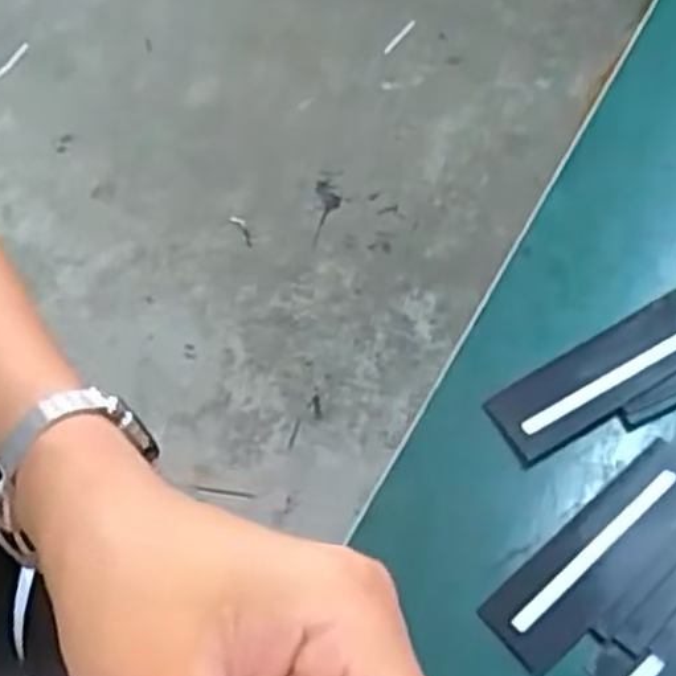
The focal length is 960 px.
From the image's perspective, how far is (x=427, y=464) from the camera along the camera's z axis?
355 mm

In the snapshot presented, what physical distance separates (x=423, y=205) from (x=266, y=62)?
0.362m

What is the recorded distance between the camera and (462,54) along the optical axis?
144.8 cm

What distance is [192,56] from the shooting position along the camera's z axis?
147.3 centimetres

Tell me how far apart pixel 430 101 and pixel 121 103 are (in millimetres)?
467

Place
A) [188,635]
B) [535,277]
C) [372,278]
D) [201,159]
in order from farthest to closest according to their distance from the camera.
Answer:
[201,159]
[372,278]
[535,277]
[188,635]

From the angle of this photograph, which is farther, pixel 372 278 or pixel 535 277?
pixel 372 278

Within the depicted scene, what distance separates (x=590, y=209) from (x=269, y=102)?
1097 millimetres

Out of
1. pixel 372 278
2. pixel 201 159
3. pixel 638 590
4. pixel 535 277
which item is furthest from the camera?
pixel 201 159

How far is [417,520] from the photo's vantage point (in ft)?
1.129

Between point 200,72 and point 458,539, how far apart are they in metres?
1.252

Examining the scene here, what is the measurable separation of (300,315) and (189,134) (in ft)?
1.194

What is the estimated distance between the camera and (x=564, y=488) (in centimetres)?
34.5

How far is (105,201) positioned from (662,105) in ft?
3.621

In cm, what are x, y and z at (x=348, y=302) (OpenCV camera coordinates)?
(1.4, -4.7, 126.3)

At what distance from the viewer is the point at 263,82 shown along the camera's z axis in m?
1.461

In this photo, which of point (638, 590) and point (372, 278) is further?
point (372, 278)

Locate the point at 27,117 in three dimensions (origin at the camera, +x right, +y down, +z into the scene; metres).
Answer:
(-0.484, -0.344, 1.513)

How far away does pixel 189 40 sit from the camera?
1.482m

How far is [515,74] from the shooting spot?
1425mm

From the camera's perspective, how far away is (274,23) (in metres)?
1.518

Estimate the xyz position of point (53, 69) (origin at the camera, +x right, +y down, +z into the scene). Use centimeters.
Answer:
(-44.6, -42.2, 152.4)

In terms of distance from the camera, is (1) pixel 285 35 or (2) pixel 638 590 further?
(1) pixel 285 35
